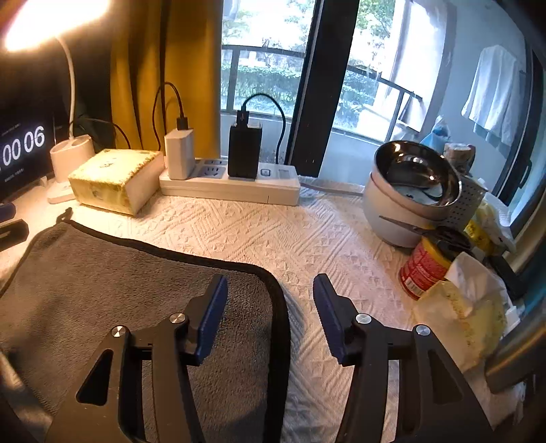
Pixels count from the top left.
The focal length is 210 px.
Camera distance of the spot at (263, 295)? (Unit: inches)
6.3 inches
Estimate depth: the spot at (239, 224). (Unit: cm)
23.5 centimeters
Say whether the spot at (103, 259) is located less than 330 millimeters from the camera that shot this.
yes
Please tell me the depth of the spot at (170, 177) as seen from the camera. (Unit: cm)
24.3 centimeters
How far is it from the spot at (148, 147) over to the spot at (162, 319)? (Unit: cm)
29.7 centimeters
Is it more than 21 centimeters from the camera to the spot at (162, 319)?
no
